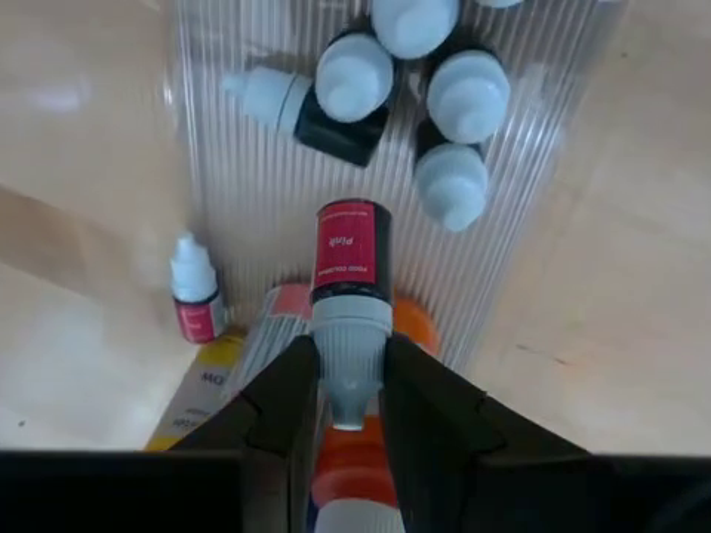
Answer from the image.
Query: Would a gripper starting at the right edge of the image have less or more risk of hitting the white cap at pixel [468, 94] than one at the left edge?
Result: more
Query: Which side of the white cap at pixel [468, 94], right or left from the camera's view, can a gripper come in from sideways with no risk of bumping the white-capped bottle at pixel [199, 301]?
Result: right
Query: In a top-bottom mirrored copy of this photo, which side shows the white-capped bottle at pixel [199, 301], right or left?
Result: left
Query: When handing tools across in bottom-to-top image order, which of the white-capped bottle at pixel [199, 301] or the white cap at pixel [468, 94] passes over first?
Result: the white-capped bottle
